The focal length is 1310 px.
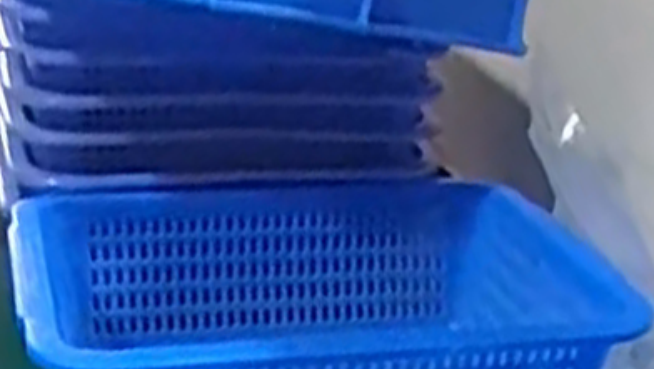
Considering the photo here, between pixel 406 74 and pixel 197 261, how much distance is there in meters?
0.165

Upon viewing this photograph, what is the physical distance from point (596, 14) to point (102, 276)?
1.032 ft

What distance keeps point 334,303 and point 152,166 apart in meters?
0.142

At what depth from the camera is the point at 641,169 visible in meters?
0.698

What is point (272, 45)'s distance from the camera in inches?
29.39

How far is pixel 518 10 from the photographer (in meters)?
0.734

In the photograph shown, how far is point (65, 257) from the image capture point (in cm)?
75.2

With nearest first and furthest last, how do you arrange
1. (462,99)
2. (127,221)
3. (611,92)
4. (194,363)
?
(194,363) → (611,92) → (127,221) → (462,99)

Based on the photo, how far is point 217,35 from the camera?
0.736 meters

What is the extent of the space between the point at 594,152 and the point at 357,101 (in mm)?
147

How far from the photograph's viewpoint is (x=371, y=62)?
2.470ft

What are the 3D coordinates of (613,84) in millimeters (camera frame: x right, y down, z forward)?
(149, -52, 681)

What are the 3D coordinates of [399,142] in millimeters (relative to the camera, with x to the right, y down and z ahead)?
(44, -25, 784)

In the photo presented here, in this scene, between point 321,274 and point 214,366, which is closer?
point 214,366

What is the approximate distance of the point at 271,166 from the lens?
761mm

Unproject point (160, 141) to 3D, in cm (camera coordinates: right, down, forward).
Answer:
(-9.6, -2.5, 75.6)

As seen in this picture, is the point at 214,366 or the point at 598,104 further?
the point at 598,104

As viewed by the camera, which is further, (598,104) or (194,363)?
(598,104)

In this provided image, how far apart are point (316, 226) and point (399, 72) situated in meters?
0.104

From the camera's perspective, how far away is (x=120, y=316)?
2.496ft

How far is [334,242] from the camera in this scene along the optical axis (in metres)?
0.790

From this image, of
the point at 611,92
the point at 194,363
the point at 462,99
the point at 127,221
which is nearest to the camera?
the point at 194,363

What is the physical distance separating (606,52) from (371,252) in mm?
202
